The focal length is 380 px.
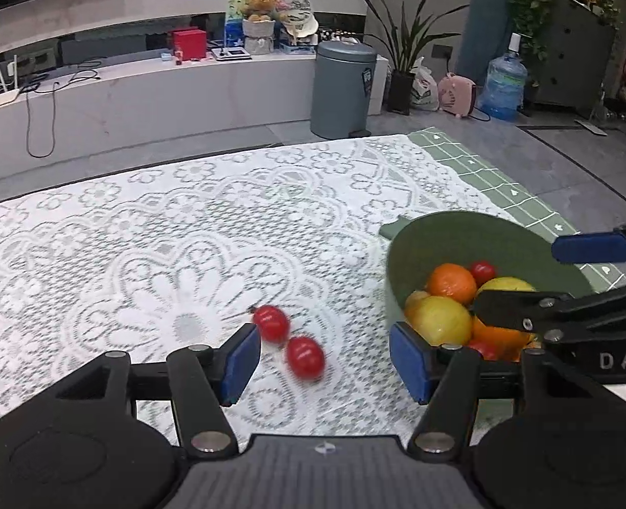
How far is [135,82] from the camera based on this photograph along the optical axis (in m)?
1.257

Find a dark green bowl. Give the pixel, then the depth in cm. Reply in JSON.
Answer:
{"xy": [471, 234], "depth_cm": 34.5}

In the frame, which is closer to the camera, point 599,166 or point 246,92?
point 246,92

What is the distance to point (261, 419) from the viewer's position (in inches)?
10.20

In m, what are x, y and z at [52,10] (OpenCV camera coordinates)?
(-1.101, -0.997, 1.064)

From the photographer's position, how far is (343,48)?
4.467 ft

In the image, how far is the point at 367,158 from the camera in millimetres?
579

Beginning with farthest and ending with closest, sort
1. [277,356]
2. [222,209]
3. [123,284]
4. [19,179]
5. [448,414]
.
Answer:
1. [19,179]
2. [222,209]
3. [123,284]
4. [277,356]
5. [448,414]

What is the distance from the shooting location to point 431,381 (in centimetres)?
9.9

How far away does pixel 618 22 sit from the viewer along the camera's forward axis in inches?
82.00

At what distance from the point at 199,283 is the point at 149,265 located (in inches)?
2.36

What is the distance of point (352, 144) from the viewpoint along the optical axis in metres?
0.615

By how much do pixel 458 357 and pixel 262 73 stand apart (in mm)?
1600

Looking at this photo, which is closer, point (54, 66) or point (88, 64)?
point (54, 66)

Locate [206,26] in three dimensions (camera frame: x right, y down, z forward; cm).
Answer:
(-50.3, -104.6, 148.9)

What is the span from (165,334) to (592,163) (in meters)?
2.496

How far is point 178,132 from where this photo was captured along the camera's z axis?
4.844ft

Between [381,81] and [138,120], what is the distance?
1171mm
